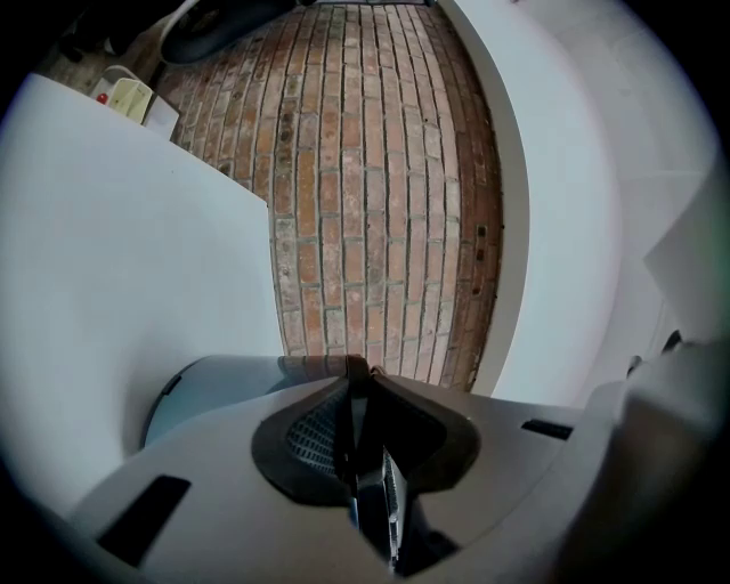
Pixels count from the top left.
How far does the camera sit from the spot at (381, 326)? 48.8 centimeters
At what distance from the camera does the spot at (434, 199) appear? 42.5 centimeters
Checking: how far is the spot at (431, 355) from the spot at (381, 326)? 21.9 centimeters
how far away is the spot at (300, 295) from the camera in this shot 43.6 centimeters
Depth check: is the spot at (491, 374) in front of the spot at (225, 163) from the camera's point of view? No
How far back from the lens is the spot at (418, 394)? 7.4 centimeters
Judging from the image, how far is the spot at (300, 295) from the spot at (491, 374)? 66.6 centimeters
